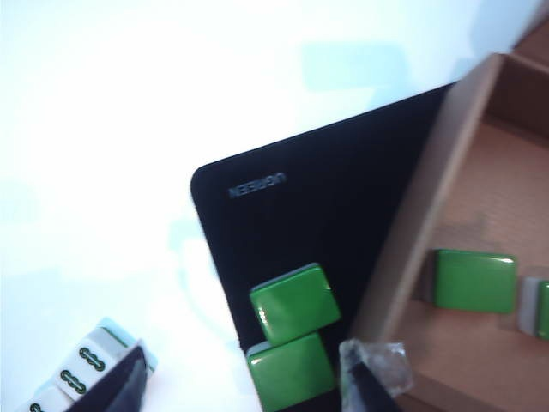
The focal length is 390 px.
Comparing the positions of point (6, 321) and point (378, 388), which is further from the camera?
point (6, 321)

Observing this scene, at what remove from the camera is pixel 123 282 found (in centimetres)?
24.2

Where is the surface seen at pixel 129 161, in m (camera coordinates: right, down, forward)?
(-0.096, -0.028, 0.244)

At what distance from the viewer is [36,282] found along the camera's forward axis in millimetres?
242

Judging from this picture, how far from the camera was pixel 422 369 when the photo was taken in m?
0.23

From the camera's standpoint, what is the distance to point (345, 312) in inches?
9.40

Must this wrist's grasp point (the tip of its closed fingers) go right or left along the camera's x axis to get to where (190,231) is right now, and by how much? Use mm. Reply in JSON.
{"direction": "left", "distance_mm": 47}

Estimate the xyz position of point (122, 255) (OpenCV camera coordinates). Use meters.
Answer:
(-0.099, 0.030, 0.243)

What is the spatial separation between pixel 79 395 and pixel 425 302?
0.673 feet

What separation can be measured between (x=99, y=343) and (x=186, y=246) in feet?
0.24

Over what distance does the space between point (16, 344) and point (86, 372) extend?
0.06 meters

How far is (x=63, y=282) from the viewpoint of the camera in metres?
0.24

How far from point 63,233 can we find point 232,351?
128 millimetres

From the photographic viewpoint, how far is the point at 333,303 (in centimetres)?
21.7

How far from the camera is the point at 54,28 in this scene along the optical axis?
0.25 metres

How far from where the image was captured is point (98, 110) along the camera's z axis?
246 millimetres

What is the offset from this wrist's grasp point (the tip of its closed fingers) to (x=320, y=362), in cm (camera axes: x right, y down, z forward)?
(3.0, 4.8, 12.0)

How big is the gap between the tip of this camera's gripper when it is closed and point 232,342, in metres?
0.15

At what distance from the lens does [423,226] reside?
0.600ft

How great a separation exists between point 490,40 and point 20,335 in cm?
34.6

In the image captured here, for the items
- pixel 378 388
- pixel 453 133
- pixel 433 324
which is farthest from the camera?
pixel 433 324

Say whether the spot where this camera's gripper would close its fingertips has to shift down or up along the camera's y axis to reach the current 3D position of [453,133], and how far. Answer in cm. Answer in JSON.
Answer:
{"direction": "up", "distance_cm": 7.4}

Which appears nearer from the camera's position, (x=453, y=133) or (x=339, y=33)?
(x=453, y=133)

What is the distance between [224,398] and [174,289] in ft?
0.24

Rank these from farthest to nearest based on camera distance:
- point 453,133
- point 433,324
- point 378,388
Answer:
point 433,324, point 453,133, point 378,388

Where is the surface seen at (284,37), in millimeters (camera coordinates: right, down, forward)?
(2, -107, 247)
